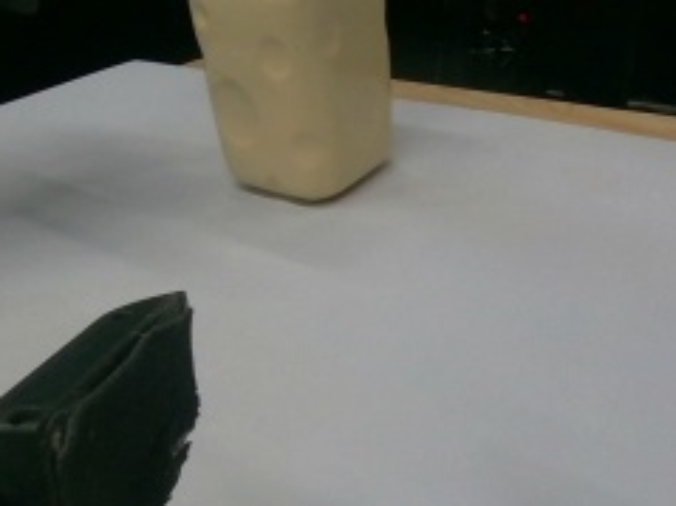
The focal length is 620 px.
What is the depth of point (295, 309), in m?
0.27
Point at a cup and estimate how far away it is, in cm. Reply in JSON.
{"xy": [292, 46], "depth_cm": 29.3}
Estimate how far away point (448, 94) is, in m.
0.54
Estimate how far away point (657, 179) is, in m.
0.34
